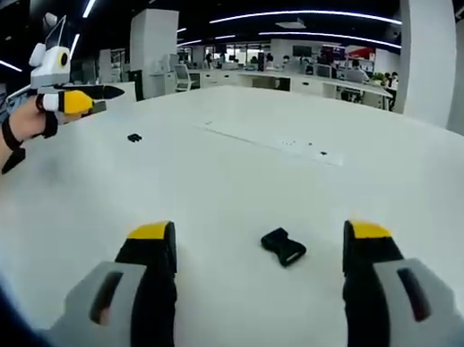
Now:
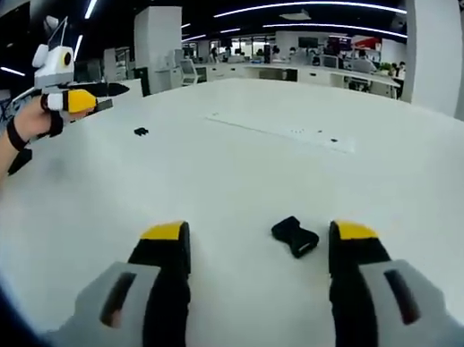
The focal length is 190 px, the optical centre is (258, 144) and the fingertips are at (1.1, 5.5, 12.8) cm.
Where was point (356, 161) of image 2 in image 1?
[345, 174]
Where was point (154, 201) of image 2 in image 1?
[145, 206]
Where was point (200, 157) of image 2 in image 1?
[191, 166]
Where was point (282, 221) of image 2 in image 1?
[271, 232]
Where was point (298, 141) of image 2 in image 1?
[288, 153]
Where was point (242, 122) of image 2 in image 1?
[233, 133]
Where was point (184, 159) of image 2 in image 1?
[176, 167]
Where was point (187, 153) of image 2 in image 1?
[179, 161]
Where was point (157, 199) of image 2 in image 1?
[148, 204]
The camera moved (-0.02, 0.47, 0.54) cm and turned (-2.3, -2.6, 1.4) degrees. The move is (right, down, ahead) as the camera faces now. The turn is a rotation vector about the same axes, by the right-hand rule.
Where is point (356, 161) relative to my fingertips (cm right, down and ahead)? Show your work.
Match in image 1: (345, 174)
Lens distortion: too large to triangulate
Depth by eye ≈ 20.8 cm
Right of the camera ≈ 11.9 cm
Down from the camera ≈ 2.0 cm
Offset = (right, down, depth) − fingertips = (11.9, 2.0, 20.8) − (1.1, 5.5, 12.8) = (10.8, -3.5, 8.0) cm
Would closing now pinch that exact spot? no
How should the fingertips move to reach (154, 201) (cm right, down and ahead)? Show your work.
Match in image 1: (145, 206)
Lens distortion: too large to triangulate
Depth by eye ≈ 14.9 cm
Right of the camera ≈ -9.5 cm
Down from the camera ≈ 5.2 cm
Offset = (right, down, depth) − fingertips = (-9.5, 5.2, 14.9) − (1.1, 5.5, 12.8) = (-10.6, -0.3, 2.1) cm
Would closing now pinch that exact spot? no
